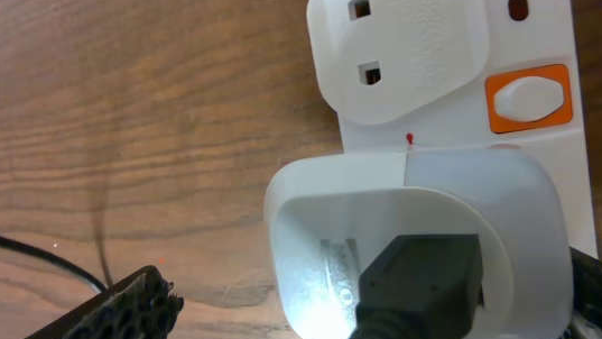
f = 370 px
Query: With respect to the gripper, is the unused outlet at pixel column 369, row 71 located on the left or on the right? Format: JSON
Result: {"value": "right"}
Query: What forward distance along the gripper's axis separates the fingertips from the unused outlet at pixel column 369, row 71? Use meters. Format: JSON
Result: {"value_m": 0.036}
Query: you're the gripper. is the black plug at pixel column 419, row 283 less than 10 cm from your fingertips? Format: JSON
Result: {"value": true}
